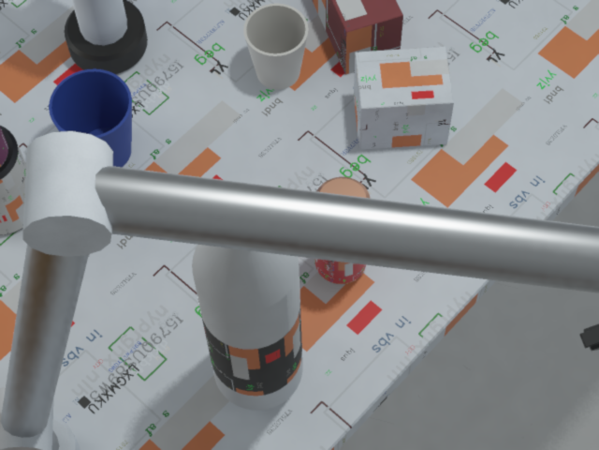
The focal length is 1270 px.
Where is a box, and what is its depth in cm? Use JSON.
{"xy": [402, 97], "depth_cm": 130.0}
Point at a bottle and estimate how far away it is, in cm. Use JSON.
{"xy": [251, 322], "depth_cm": 104.6}
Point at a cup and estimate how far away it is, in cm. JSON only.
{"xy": [276, 37], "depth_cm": 140.2}
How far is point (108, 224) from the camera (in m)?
0.75
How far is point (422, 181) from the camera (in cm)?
134.8
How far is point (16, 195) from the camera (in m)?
1.27
